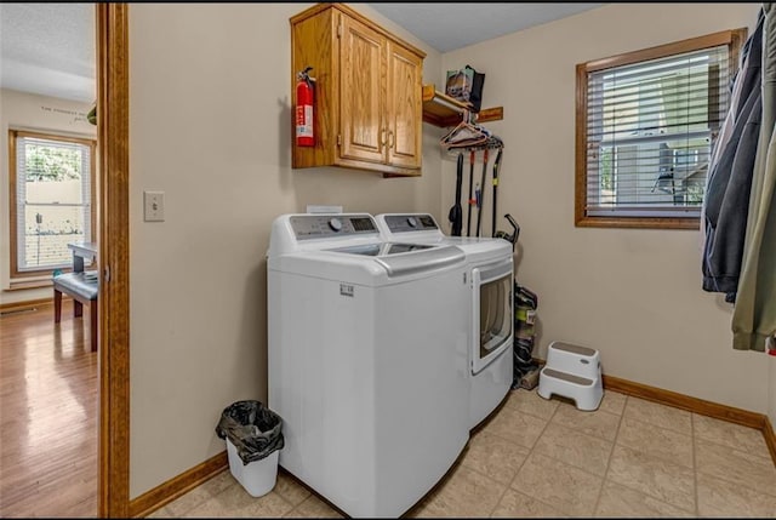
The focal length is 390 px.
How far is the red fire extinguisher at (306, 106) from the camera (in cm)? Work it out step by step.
Opposite edges: (306, 67), (306, 147)
Actual span ≈ 35.8 cm
Span in the image = 147 − 67 = 80 px
Depth = focal length × actual span ÷ span in the image = 390 × 35.8 ÷ 80 = 174.5 cm
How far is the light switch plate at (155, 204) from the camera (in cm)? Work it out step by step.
Opposite edges: (154, 191), (154, 222)
Actual span ≈ 11.1 cm
Span in the image = 222 − 191 = 31 px
Depth = focal length × actual span ÷ span in the image = 390 × 11.1 ÷ 31 = 139.6 cm
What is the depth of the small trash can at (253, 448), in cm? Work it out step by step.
Opposite edges: (251, 399), (252, 496)
Actual span ≈ 37.0 cm
Span in the image = √((252 − 251)² + (496 − 399)²) = 97 px
Depth = focal length × actual span ÷ span in the image = 390 × 37.0 ÷ 97 = 148.8 cm
